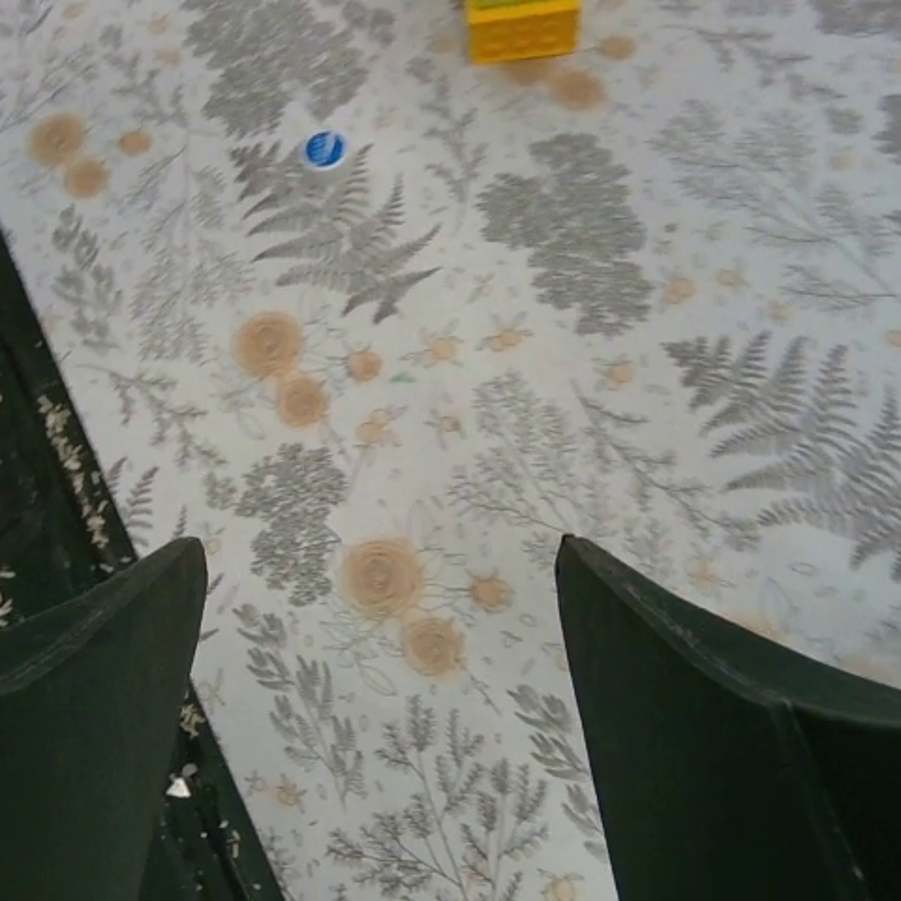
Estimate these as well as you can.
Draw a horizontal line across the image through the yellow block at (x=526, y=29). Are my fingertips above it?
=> No.
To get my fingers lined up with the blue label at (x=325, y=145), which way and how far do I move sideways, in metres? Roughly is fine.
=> 0.04m to the left, roughly.
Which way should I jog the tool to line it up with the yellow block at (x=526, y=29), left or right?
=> My answer: right.
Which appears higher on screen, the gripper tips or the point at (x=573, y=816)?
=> The gripper tips are higher in the photo.
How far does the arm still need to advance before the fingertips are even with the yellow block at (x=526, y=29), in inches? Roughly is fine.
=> 15in more.
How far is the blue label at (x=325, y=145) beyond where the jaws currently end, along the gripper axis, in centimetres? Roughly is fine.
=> The blue label at (x=325, y=145): 34cm.
